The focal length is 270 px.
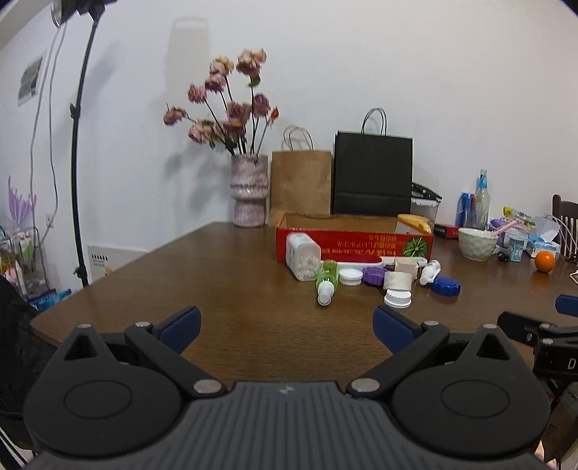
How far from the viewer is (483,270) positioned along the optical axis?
0.503m

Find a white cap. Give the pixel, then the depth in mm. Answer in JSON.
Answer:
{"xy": [326, 293], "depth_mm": 355}

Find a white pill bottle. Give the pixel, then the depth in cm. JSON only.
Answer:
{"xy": [302, 256], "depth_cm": 43.7}

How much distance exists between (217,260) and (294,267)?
0.181 metres

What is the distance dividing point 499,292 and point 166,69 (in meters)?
1.335

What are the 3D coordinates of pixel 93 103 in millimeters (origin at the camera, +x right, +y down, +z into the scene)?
(-979, -694, 962)

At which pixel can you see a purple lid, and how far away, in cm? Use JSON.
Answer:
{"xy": [374, 277], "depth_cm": 42.0}

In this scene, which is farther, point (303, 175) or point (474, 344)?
point (303, 175)

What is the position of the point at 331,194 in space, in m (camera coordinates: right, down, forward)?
(0.142, -0.153, 0.868)

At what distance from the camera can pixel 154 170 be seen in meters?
1.008

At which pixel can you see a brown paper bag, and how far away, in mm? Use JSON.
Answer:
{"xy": [301, 183], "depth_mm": 885}

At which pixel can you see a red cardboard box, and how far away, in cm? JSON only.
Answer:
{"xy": [354, 244], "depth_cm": 51.8}

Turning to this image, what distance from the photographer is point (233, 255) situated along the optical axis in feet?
1.905

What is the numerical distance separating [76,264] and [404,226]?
1.598 m

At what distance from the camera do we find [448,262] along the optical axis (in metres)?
0.559

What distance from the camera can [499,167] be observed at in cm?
83.1

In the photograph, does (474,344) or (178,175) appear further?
(178,175)

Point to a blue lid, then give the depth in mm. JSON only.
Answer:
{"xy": [446, 286], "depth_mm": 383}

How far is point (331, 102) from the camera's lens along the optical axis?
0.872m

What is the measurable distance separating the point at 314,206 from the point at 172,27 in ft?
3.417

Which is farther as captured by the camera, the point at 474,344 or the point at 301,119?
the point at 301,119

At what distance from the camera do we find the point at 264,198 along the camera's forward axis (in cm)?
89.5

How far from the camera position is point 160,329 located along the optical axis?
9.8 cm
